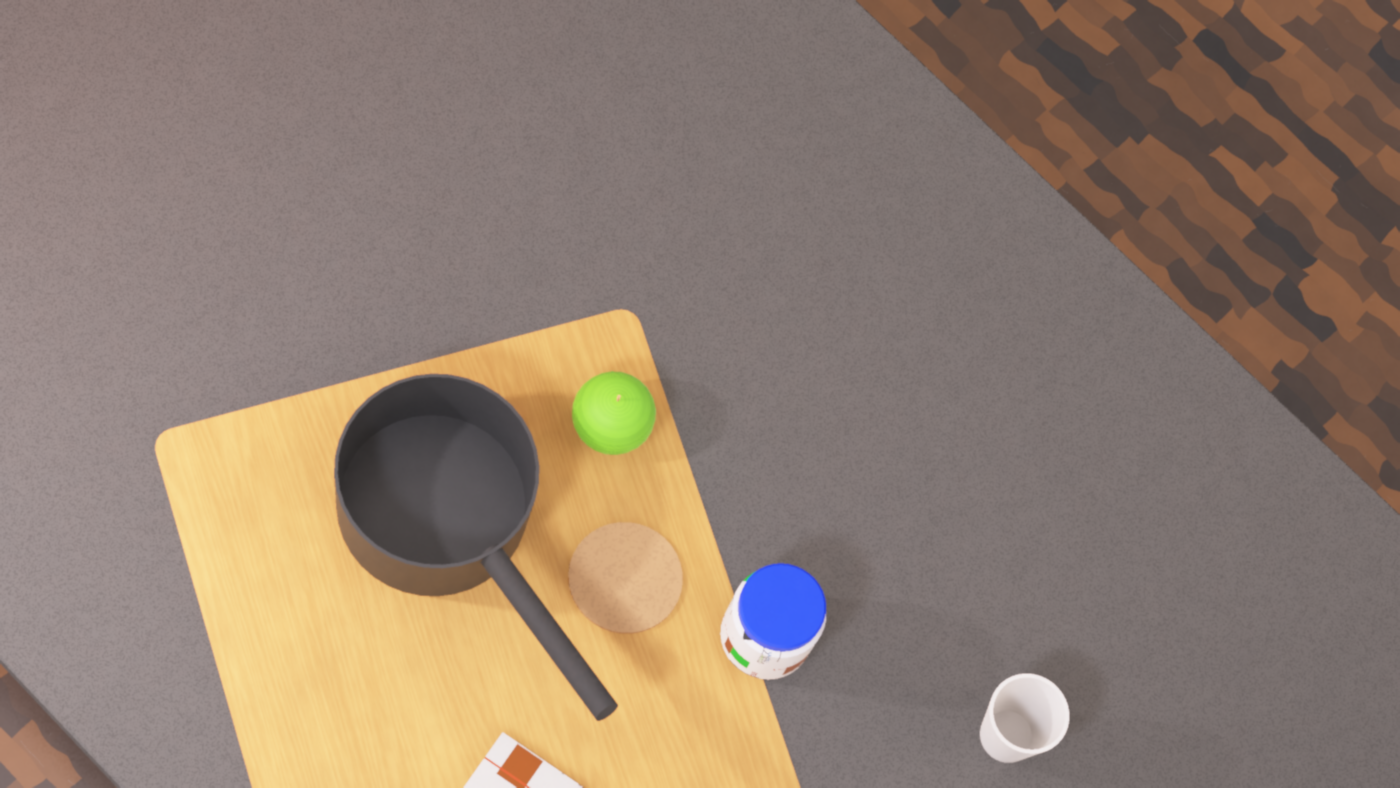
- How far does the spot at pixel (1322, 153) lie from the point of view of this shot? No need to be exact.
- Somewhere near 3.5 metres.
- Please verify whether the lens is less than 2 metres from the cup seen at (1024, 718).
- no
- What distance is the spot at pixel (689, 131) from the camera at? No need to be exact.
- Its depth is about 2.6 metres.
- Estimate the distance that separates the cup seen at (1024, 718) and the spot at pixel (1322, 153). No need to be exact.
- I get 1.3 metres.
- camera to the coaster seen at (625, 577) distance pls
No need to be exact.
- Depth: 2.5 metres.
- How far is the pot seen at (449, 502) from me, looking through this camera? No need to be exact.
- Maybe 2.5 metres.
- What's the distance to the jar seen at (773, 621) from the camera position? No need to be exact.
- Approximately 2.4 metres.
- What's the distance from my viewpoint to the spot at pixel (502, 528)? No need to be exact.
- Roughly 2.5 metres.
